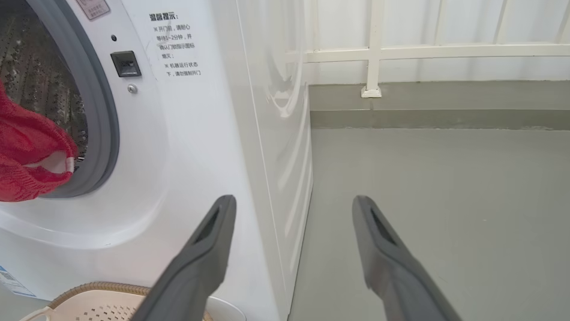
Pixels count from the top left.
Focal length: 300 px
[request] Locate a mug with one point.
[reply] mug not visible
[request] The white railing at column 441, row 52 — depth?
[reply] about 42 in
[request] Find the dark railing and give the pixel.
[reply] not found
